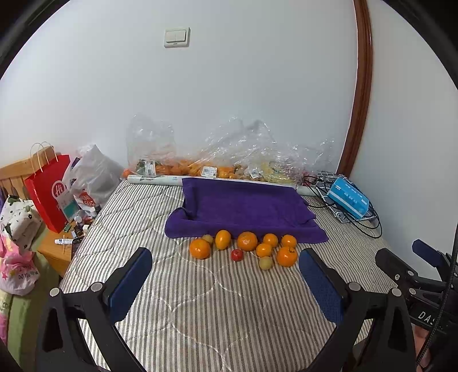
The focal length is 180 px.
Question: will need to grip the large orange mandarin at (247, 240), how wide is it
Answer: 4.3 cm

Question: Measure the straight-line distance from the purple towel at (215, 205) to the small red fruit at (237, 253).
Answer: 18.2 cm

Question: Please tell me whether the striped quilt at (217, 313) or the small red fruit is farther from the camera.
Answer: the small red fruit

